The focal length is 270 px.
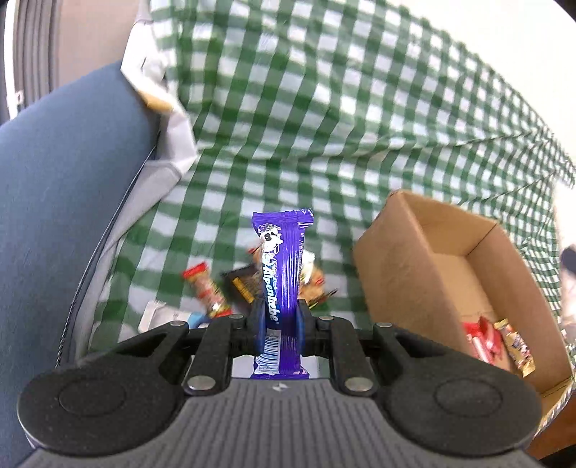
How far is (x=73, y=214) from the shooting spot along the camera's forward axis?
0.616 feet

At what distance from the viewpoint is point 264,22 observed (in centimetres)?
34.3

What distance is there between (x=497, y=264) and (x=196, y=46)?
0.663m

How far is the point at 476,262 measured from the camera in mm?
434

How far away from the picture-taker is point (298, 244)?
0.152 m

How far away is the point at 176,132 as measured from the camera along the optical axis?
0.345 m

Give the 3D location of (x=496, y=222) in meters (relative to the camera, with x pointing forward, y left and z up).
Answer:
(0.388, -0.409, 0.035)

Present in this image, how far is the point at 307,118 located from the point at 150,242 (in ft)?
1.136

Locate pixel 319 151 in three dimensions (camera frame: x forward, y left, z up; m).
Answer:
(0.486, -0.071, 0.171)

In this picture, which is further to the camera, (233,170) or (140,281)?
(233,170)

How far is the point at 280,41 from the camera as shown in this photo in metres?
0.363

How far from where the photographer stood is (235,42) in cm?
35.8

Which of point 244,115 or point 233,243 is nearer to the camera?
point 233,243

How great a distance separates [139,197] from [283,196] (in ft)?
0.774

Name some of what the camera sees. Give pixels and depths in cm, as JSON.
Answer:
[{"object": "purple candy bar", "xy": [283, 273], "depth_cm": 14.6}]

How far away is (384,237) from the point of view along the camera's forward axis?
0.331 metres

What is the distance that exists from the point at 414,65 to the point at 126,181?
58.2cm

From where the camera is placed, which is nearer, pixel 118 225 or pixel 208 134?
pixel 118 225
